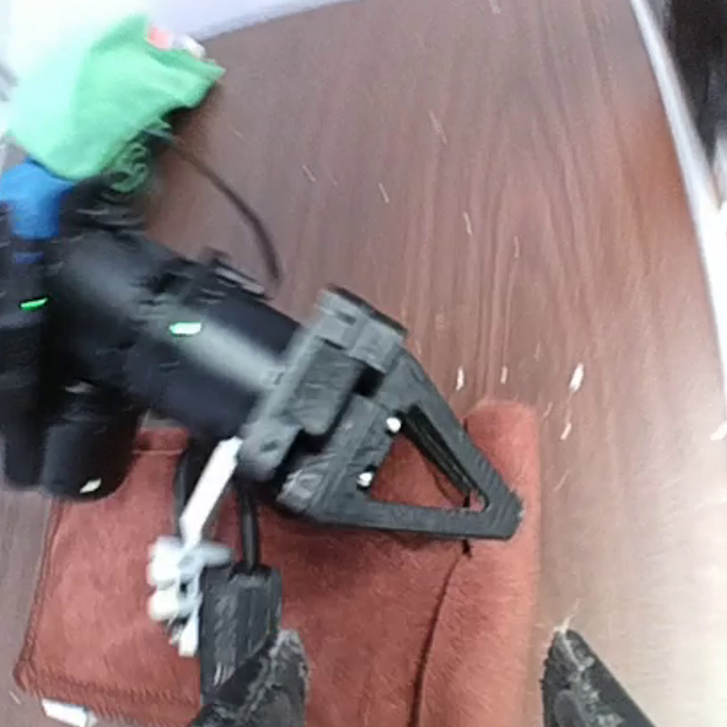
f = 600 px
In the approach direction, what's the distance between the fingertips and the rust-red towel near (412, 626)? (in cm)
~9.4 cm.

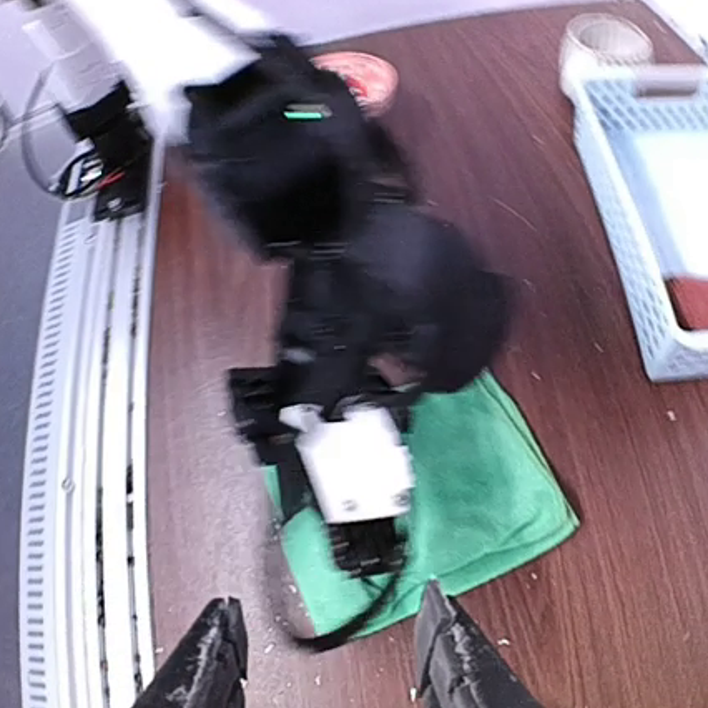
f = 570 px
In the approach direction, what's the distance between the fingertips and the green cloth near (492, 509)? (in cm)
~21.7 cm.

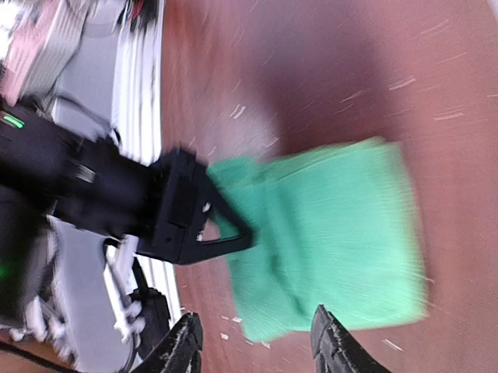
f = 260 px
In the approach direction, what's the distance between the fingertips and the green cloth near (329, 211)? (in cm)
~12.5 cm.

